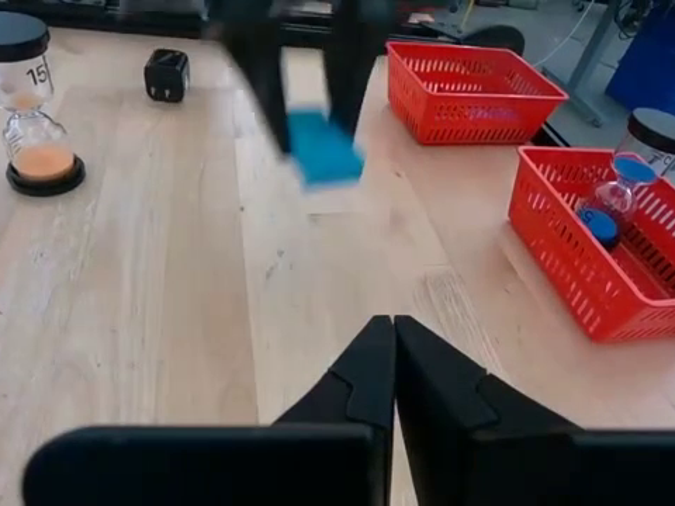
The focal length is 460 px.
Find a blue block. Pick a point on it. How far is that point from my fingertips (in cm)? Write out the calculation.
Where the fingertips would meet: at (391, 333), depth ≈ 10.9 cm
Blue block: at (326, 156), depth ≈ 24.7 cm
Ahead = object depth − fingertip depth = 24.7 − 10.9 = 13.8 cm
Right of the fingertips ≈ -2.2 cm
Down from the fingertips ≈ -7.2 cm
Distance = √(ahead² + right² + down²) = √(13.8² + (-2.2)² + (-7.2)²) = 15.7 cm
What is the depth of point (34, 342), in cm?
22.5
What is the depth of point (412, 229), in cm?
33.7
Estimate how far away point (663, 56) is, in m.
2.540
